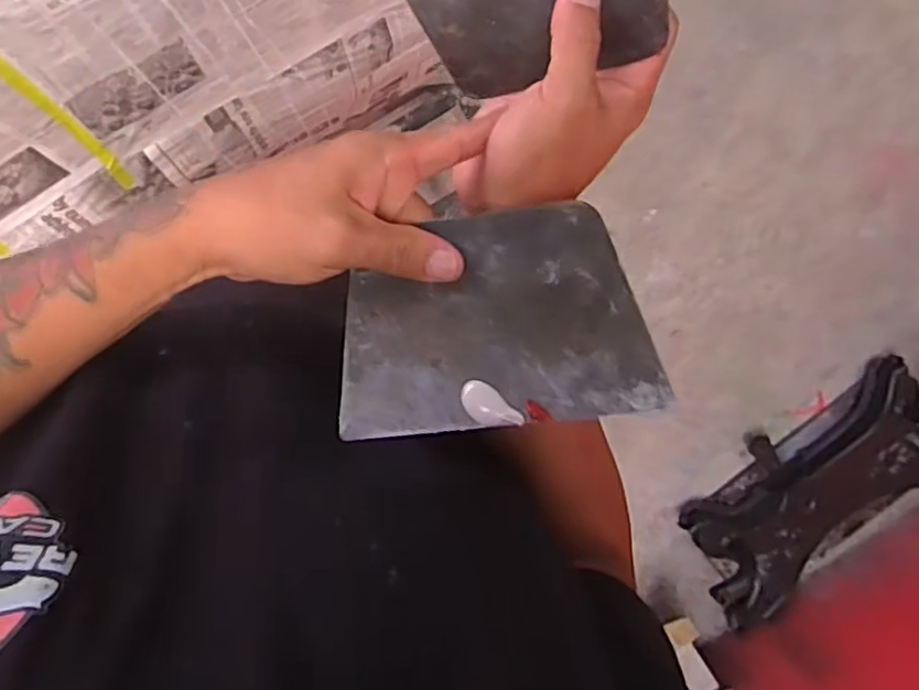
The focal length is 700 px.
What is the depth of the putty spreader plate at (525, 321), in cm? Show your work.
Edges: (338, 417), (671, 386)
Physical size ≈ 15.0 cm
Apparent size = √((671 - 338)² + (417 - 386)²) = 334 px
Distance from the camera = focal length · physical size / apparent size = 700 · 15.0 / 334 = 31.4 cm
